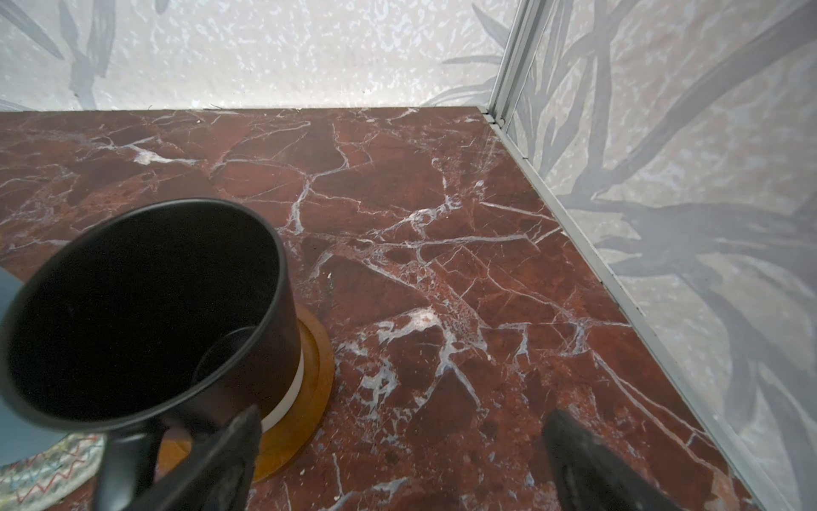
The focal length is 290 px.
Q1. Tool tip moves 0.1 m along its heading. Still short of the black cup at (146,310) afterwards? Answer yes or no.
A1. no

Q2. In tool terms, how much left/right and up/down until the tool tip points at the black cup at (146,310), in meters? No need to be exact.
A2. left: 0.12 m, then up: 0.00 m

